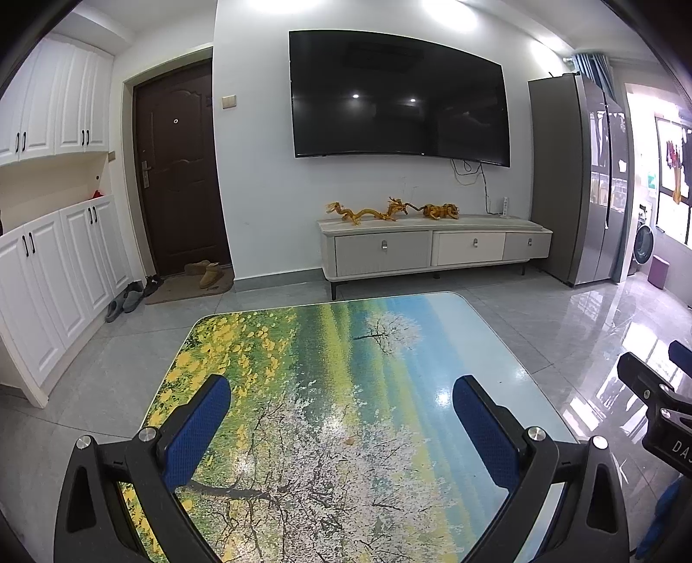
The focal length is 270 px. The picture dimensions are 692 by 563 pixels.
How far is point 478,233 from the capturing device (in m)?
1.502

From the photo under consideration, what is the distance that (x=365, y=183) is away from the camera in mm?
1518

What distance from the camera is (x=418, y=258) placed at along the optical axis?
4.952 feet

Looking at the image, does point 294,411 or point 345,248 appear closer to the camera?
point 294,411

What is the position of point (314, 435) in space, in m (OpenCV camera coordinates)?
(-0.031, 0.156, 0.282)

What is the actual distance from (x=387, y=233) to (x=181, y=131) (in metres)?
1.896

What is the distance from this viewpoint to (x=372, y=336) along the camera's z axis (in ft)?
1.460

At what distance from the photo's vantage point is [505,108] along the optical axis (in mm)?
1285

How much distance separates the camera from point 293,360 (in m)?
0.403

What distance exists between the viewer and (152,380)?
97.0cm

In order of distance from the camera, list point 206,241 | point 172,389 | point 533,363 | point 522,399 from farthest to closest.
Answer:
point 206,241 > point 533,363 > point 172,389 > point 522,399

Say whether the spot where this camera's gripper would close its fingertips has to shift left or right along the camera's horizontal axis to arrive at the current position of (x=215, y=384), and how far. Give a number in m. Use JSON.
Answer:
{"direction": "left", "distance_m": 0.049}

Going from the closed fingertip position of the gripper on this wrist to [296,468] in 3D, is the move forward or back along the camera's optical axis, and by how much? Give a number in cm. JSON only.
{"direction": "forward", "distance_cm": 11.2}

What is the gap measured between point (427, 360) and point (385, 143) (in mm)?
1421

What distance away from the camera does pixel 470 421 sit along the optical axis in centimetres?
8.8

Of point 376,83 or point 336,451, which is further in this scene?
point 376,83

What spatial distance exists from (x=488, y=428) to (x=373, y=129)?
1.623 meters

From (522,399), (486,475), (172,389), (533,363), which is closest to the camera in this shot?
(486,475)

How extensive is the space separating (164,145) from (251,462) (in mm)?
2462

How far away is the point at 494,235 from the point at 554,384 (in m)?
1.075

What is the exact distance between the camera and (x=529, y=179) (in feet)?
5.429

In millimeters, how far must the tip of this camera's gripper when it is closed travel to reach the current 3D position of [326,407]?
215

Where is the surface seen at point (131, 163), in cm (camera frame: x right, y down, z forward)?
(-180.0, -118.0, 151.5)

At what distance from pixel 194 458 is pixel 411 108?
1777mm

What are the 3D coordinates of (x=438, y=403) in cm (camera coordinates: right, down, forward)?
(12.4, 13.0, 30.8)

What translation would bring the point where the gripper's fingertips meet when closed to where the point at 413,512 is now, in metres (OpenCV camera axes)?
(0.068, 0.164, 0.057)

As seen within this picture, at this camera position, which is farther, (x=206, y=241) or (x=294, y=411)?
(x=206, y=241)
